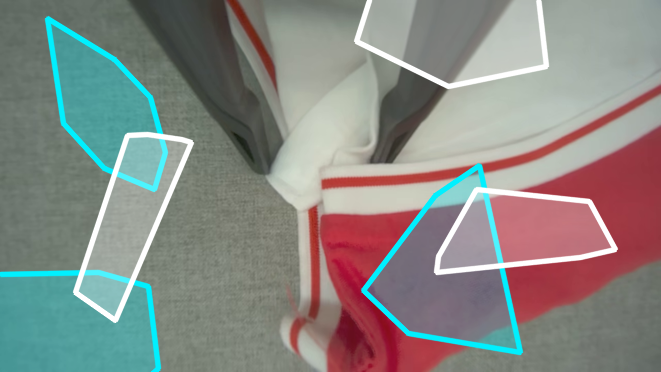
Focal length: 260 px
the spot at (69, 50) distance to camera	8.8 centimetres.
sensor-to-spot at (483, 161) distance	9.4 centimetres.
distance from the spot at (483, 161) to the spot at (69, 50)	15.9 centimetres.
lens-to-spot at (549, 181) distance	9.6 centimetres.
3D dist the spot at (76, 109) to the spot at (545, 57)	18.1 centimetres.
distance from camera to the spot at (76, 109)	8.8 centimetres.
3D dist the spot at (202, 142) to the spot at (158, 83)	2.6 centimetres.
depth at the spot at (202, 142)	9.0 centimetres.
